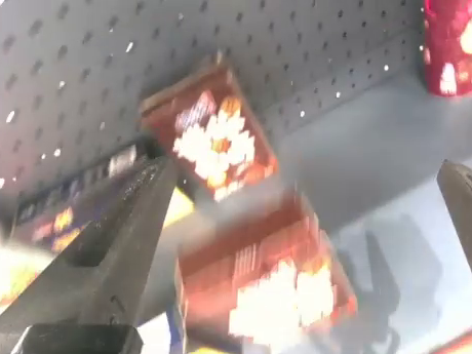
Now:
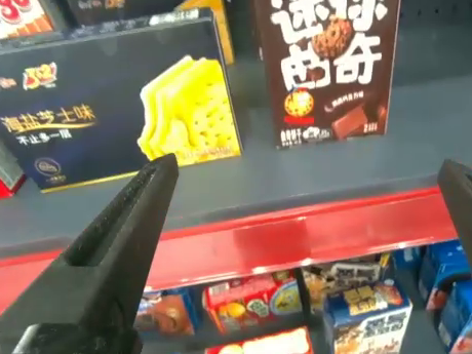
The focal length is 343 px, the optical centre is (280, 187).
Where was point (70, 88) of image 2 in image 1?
out of view
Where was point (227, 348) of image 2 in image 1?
out of view
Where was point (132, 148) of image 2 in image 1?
out of view
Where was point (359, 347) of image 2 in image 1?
out of view
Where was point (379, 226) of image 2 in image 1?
out of view
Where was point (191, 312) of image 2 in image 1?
out of view
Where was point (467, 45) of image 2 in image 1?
[409, 127]
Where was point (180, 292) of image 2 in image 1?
out of view
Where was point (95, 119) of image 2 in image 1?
out of view
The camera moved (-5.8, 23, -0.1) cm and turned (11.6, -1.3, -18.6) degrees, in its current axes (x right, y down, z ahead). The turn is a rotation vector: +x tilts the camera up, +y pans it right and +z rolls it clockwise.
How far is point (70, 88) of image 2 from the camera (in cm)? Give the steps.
Same point in image 1: out of view, so can't triangulate
Depth by eye ~ 22.3 cm
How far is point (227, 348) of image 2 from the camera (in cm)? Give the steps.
Same point in image 1: out of view, so can't triangulate
Depth by eye ~ 48.9 cm
